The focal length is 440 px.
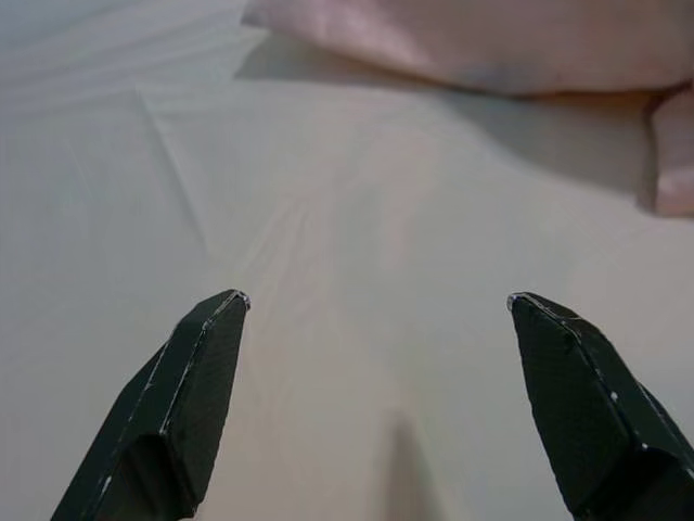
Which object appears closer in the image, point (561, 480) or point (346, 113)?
point (561, 480)

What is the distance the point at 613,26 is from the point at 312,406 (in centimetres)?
23.6

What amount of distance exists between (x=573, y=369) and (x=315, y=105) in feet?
1.050

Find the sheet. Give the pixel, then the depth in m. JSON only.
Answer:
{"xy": [358, 327], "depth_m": 0.205}

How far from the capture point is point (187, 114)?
1.336ft

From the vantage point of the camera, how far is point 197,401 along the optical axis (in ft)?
0.251

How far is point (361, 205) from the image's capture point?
25.8cm

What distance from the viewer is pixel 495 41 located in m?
0.275

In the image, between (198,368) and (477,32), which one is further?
(477,32)

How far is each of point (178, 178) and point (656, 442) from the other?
331 millimetres

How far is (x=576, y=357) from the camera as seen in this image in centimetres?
8.0

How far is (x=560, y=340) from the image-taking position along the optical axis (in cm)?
8.6

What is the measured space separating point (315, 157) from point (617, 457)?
26.7cm

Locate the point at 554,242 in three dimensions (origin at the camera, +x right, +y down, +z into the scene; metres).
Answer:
(0.098, -0.007, 0.210)

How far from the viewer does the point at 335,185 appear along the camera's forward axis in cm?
27.9

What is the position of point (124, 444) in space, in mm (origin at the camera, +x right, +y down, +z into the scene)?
(-33, 27, 63)

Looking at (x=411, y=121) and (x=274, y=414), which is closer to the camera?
(x=274, y=414)

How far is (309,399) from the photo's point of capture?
186 millimetres
